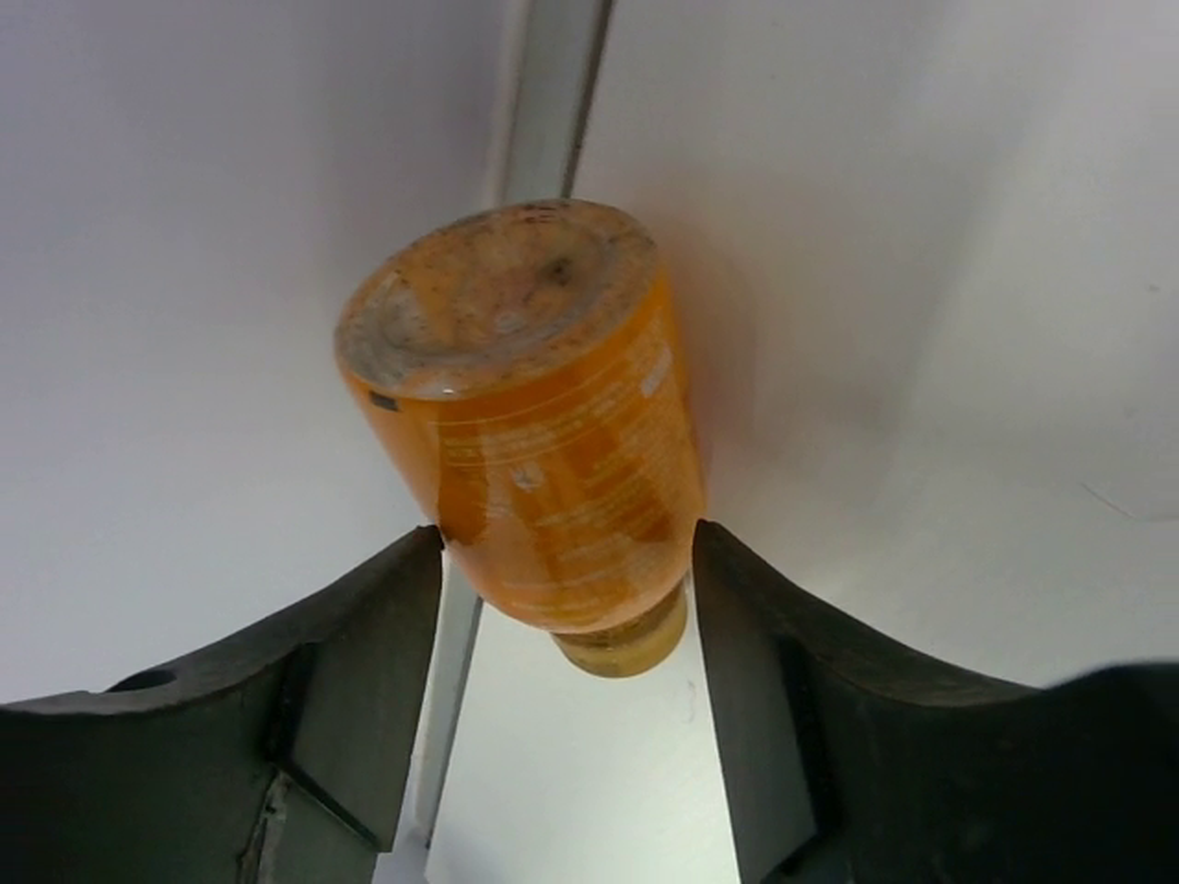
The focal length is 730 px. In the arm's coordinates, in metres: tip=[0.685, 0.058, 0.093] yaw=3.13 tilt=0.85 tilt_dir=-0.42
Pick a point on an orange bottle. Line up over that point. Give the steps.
Orange bottle: at (509, 358)
Spot straight below the gripper: (567, 541)
Error right in the image ≈ 0.002 m
Error up in the image ≈ 0.047 m
Image right, in the arm's axes = (cos(yaw), sin(yaw)) = (cos(3.13), sin(3.13)) = (-1.000, 0.012)
Image up, in the arm's axes = (-sin(yaw), cos(yaw)) = (-0.012, -1.000)
Move = error right × image right + error up × image up = 0.002 × (-1.000, 0.012) + 0.047 × (-0.012, -1.000) = (-0.003, -0.047) m
New position = tip + move = (0.685, 0.058) + (-0.003, -0.047) = (0.682, 0.011) m
Length of the move = √((-0.003)² + (-0.047)²) = 0.047 m
Lined up before moving (within 0.02 m)? 0.047 ≥ 0.02, so no
